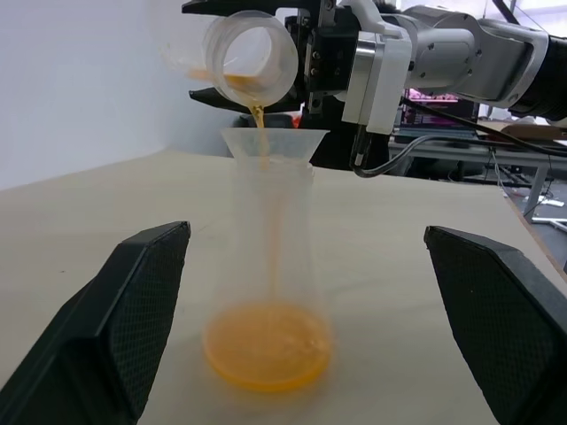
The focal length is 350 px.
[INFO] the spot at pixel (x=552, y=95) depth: 27.0 cm.
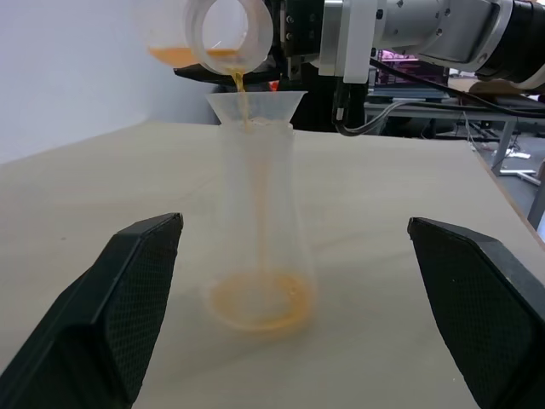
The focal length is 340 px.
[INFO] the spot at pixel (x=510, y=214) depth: 41.7 cm.
